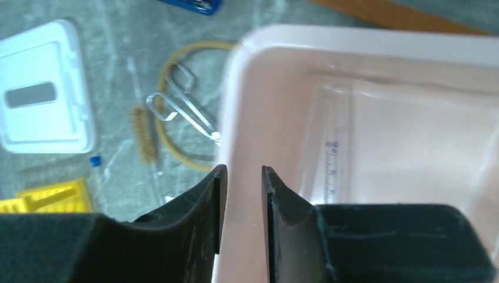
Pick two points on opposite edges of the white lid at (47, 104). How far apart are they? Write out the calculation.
Physical size ≈ 22.8 cm
Opposite edges: (47, 23), (47, 152)
Size in pixels = 152 − 23 = 129 px
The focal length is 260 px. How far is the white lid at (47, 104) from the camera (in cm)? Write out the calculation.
Depth = focal length × physical size ÷ size in pixels = 260 × 22.8 ÷ 129 = 46.0 cm
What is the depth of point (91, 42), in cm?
39.6
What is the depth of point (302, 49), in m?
0.131
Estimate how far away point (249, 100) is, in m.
0.158
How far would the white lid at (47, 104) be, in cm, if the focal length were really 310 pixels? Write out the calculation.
Depth = focal length × physical size ÷ size in pixels = 310 × 22.8 ÷ 129 = 54.8 cm
